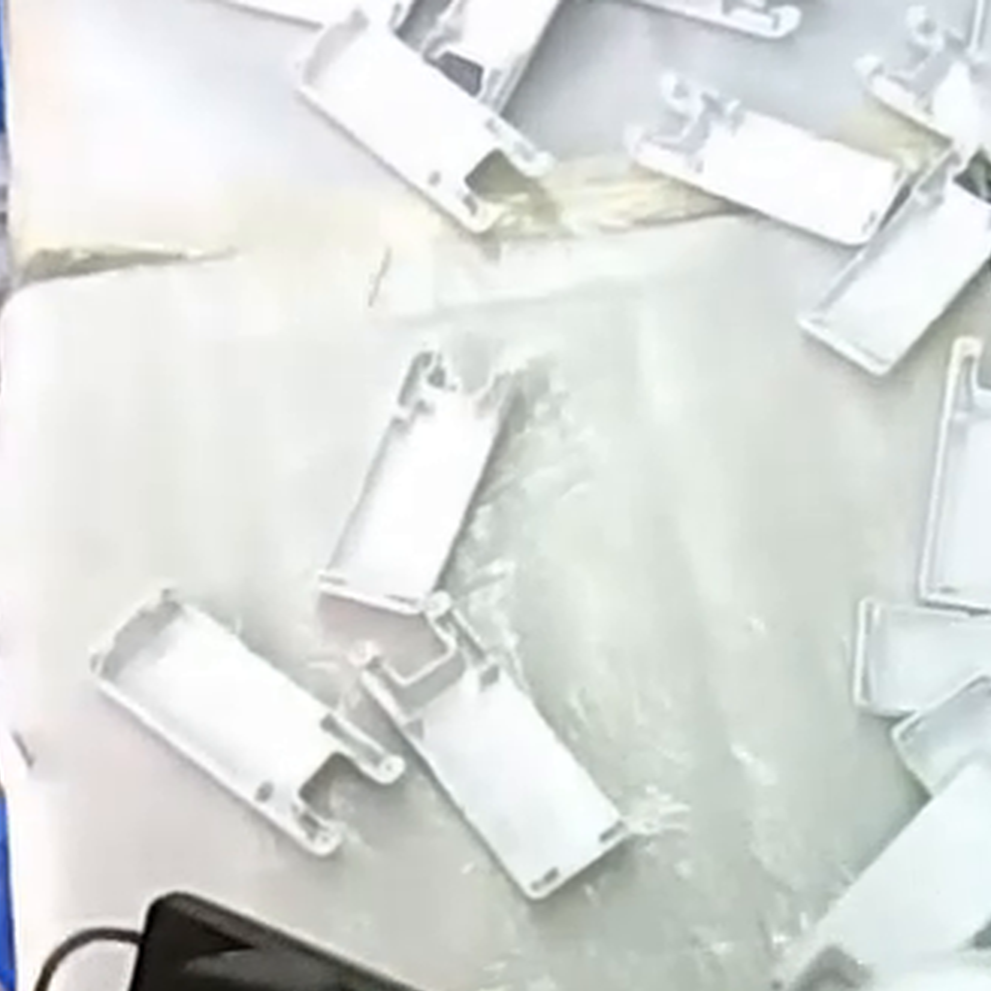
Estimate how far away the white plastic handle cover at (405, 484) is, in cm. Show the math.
Edges: (444, 356), (345, 600)
Real size ≈ 9.0 cm
Size in pixels = √((444 - 345)² + (600 - 356)²) = 263 px
Focal length ≈ 1730 px
Distance from the camera = focal length × real size / size in pixels = 1730 × 9.0 / 263 = 59.2 cm
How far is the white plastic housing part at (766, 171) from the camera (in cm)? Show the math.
Edges: (633, 128), (880, 226)
Real size ≈ 10.1 cm
Size in pixels = √((880 - 633)² + (226 - 128)²) = 266 px
Distance from the camera = focal length × real size / size in pixels = 1730 × 10.1 / 266 = 65.7 cm
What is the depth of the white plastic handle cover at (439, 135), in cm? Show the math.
Edges: (303, 54), (502, 213)
Real size ≈ 9.7 cm
Size in pixels = √((502 - 303)² + (213 - 54)²) = 255 px
Distance from the camera = focal length × real size / size in pixels = 1730 × 9.7 / 255 = 65.8 cm
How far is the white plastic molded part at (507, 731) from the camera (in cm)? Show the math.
Edges: (369, 646), (557, 891)
Real size ≈ 10.0 cm
Size in pixels = √((557 - 369)² + (891 - 646)²) = 309 px
Distance from the camera = focal length × real size / size in pixels = 1730 × 10.0 / 309 = 56.0 cm
